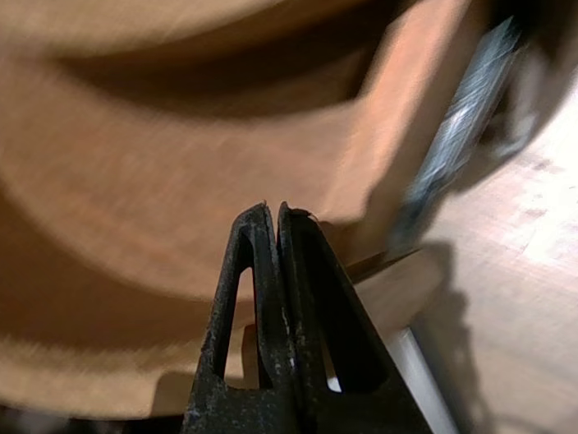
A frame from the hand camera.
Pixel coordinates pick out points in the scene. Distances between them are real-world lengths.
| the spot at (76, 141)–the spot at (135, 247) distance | 0.07 meters |
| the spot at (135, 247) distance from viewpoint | 0.26 meters |
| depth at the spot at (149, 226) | 0.26 meters |
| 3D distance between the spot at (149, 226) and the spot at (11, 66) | 0.13 meters |
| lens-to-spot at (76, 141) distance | 0.27 meters |
